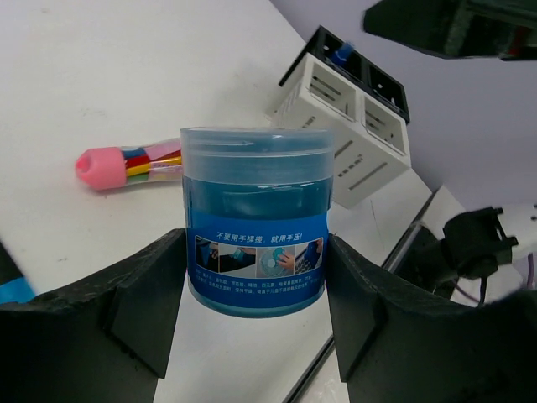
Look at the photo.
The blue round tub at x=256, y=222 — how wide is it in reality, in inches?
About 2.2 in
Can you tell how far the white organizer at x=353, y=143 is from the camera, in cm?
About 43.4 cm
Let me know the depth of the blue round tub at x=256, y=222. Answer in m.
About 0.115 m
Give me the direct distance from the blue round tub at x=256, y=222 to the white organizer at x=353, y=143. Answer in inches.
About 13.8 in
